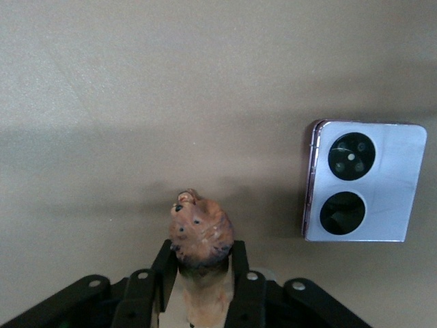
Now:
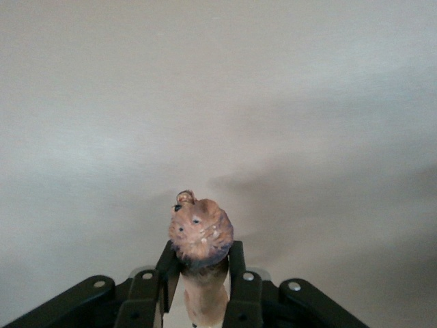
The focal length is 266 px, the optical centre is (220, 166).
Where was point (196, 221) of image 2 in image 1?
moved
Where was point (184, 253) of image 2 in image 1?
moved
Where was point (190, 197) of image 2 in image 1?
moved
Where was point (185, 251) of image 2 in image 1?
moved
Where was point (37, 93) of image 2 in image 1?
out of view
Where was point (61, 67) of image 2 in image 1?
out of view
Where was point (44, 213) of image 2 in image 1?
out of view
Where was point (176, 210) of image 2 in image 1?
moved
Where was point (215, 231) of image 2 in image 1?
moved
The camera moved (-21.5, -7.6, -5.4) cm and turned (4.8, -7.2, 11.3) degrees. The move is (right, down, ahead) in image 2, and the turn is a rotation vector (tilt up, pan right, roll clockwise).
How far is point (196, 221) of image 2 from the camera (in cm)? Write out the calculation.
In image 1: it moved, so can't triangulate
Estimated depth ≈ 13.2 cm
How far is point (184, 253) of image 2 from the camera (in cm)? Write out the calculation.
In image 1: it moved, so can't triangulate
Estimated depth ≈ 13.2 cm
